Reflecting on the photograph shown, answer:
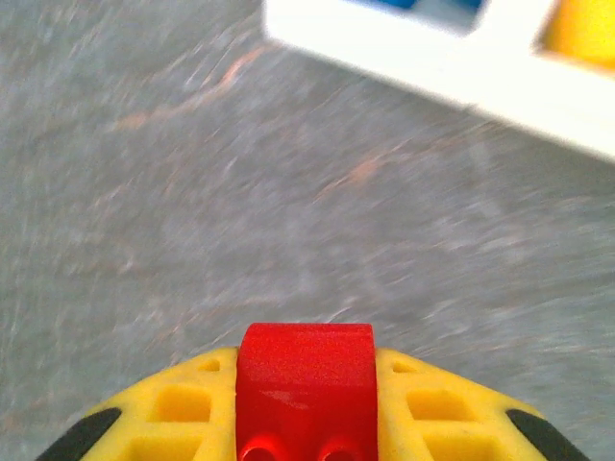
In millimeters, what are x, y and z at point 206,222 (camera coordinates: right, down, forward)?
(-64, -3, 229)

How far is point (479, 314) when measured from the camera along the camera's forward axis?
0.597 feet

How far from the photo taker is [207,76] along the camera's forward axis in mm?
252

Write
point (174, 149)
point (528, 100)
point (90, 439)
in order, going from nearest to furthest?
point (90, 439), point (528, 100), point (174, 149)

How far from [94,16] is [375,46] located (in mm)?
240

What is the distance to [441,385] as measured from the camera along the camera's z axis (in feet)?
0.232

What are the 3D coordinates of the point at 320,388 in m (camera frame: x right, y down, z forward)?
(0.002, 0.031, 0.073)

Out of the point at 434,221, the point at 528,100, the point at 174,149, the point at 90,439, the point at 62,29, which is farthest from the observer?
the point at 62,29

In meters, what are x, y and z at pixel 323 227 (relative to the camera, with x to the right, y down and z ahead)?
(0.007, 0.000, 0.211)

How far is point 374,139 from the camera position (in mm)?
214

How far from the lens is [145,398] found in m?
0.066

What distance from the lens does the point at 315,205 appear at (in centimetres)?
21.4

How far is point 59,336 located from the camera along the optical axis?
9.40 inches

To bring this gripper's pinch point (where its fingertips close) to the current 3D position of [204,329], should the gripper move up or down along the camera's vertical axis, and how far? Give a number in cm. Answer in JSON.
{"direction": "down", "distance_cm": 2.4}

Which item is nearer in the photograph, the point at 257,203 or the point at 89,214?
the point at 257,203

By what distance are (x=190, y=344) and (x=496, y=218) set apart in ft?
0.591

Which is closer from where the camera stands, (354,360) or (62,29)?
(354,360)

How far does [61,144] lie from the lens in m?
0.272

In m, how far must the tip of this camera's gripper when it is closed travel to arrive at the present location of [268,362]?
0.017

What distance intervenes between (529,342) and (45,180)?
32.2 cm

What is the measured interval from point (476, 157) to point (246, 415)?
0.592 feet

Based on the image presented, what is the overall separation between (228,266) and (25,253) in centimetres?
15.6

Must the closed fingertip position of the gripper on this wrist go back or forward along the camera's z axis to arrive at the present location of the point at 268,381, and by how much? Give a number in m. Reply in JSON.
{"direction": "back", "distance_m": 0.018}

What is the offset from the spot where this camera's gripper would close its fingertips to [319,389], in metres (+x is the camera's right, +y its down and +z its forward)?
(0.001, -0.004, -0.021)

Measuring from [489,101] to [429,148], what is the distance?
4.2 centimetres

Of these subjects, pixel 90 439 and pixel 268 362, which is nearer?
pixel 90 439

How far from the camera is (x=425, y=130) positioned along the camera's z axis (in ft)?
0.681
